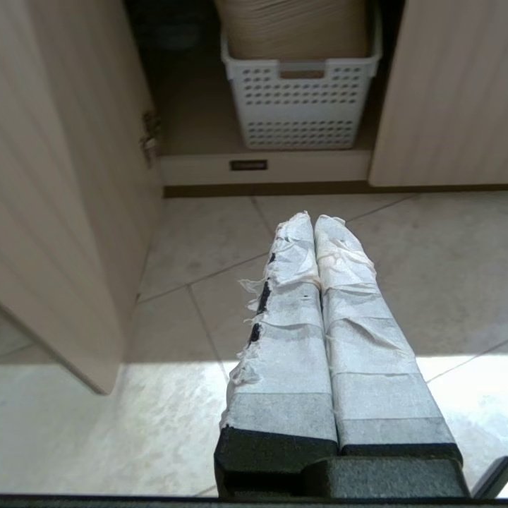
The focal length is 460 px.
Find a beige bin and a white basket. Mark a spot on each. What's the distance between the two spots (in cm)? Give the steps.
Beige bin: at (278, 29), depth ≈ 70.7 cm
White basket: at (300, 113), depth ≈ 82.3 cm
Gap across the image ≈ 10.4 cm
Depth gap = 82.3 − 70.7 = 11.6 cm
Distance = √(gap across the image² + depth gap²) = √(10.4² + 11.6²) = 15.6 cm
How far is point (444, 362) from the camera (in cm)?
73.9
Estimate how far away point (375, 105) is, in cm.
86.5
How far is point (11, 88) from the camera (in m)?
0.431
